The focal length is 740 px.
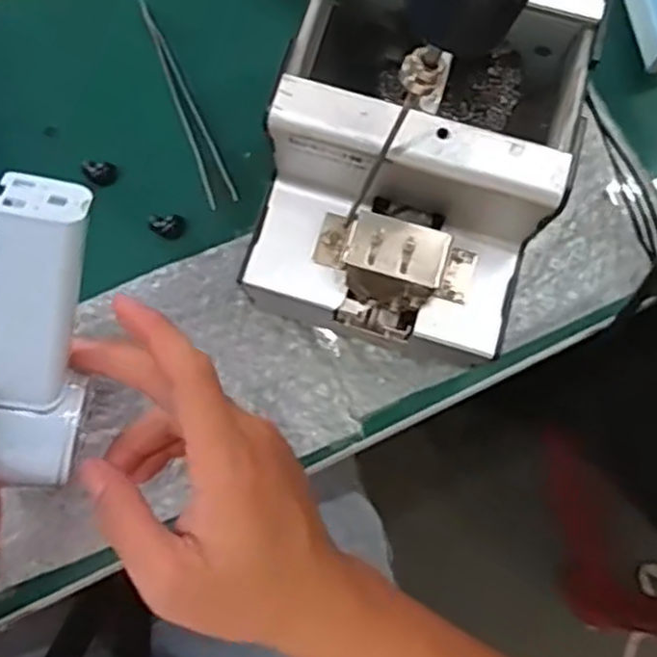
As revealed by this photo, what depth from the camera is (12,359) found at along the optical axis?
302 mm

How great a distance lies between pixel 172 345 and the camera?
0.304m

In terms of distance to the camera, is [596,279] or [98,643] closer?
[596,279]

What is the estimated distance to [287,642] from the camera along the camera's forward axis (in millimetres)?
332

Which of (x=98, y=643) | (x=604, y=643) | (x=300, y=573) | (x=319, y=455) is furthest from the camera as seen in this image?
(x=604, y=643)

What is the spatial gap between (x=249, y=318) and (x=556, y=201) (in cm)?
19.1

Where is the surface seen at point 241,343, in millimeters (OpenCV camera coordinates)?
(-48, 5, 418)

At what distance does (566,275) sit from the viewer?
42.1cm

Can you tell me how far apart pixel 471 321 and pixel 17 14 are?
344 mm

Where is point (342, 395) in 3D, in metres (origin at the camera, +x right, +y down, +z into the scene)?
(0.008, 0.033, 0.419)

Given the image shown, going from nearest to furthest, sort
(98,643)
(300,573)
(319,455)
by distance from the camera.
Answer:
(300,573) → (319,455) → (98,643)

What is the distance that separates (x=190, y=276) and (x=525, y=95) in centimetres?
20.7

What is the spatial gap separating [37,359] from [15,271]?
0.043 metres

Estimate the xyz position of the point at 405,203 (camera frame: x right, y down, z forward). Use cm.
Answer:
(3.7, -6.1, 35.0)

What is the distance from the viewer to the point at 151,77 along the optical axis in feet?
1.431

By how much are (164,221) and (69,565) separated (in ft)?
0.602

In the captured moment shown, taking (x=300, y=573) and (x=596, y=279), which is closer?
(x=300, y=573)

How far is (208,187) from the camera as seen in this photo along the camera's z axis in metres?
0.425

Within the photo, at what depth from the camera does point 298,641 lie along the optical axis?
334 millimetres

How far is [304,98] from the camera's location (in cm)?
28.5

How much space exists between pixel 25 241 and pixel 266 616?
7.01 inches

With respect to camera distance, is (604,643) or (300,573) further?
(604,643)

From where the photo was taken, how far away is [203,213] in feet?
1.392
